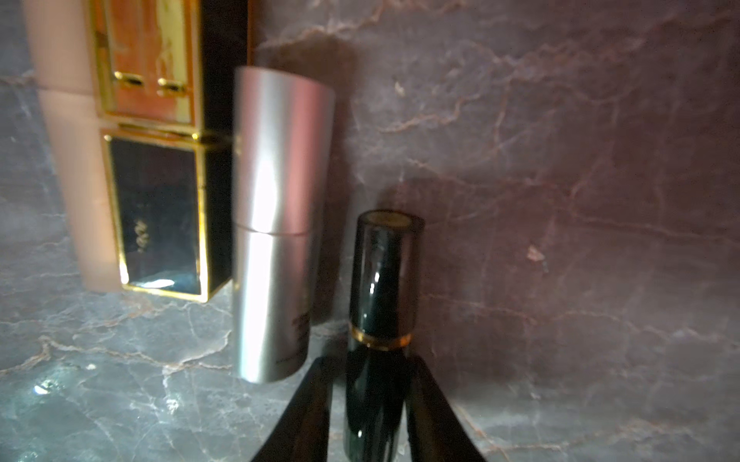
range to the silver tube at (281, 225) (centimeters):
6.3
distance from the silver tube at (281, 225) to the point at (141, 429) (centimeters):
12.4
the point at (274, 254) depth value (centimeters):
6.5
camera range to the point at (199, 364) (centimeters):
10.2
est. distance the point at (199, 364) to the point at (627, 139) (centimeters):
15.9
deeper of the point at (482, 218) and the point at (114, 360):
point at (114, 360)
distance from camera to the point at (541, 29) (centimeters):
6.6
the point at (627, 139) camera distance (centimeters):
7.2
